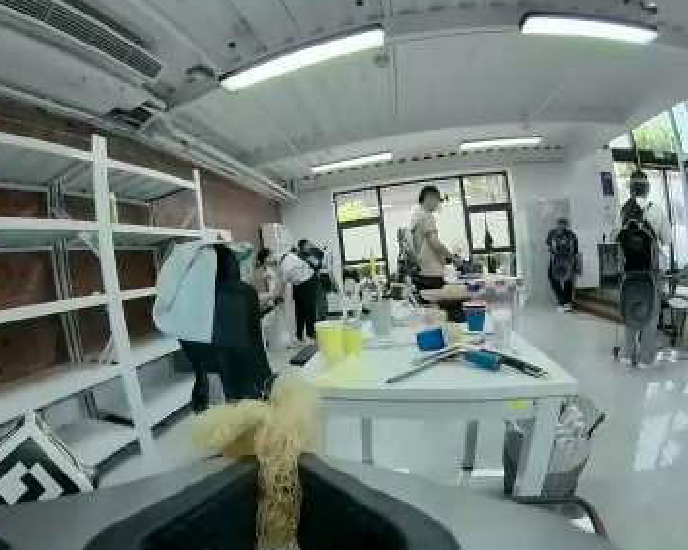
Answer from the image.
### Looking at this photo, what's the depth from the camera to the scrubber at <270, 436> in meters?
0.09

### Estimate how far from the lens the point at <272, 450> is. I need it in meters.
0.09

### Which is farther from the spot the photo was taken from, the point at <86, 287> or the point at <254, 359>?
point at <86, 287>

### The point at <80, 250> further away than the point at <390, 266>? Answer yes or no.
no

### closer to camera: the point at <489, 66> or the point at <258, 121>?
point at <489, 66>

